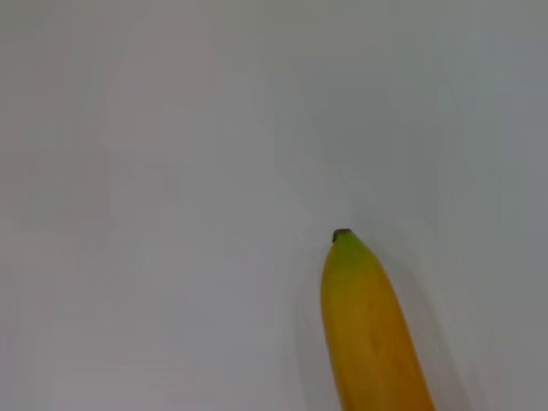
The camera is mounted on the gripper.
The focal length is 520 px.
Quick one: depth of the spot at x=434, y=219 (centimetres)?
26.7 centimeters

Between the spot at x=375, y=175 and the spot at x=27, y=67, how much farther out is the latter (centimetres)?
6.9 centimeters

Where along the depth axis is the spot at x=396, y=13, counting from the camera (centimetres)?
31.3 centimeters

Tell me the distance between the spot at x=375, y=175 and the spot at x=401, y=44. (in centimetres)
8.3 centimeters

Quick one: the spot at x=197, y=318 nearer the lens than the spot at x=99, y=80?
Yes

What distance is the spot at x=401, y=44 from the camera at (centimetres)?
30.6 centimeters

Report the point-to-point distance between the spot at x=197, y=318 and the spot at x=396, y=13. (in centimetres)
21.1 centimeters

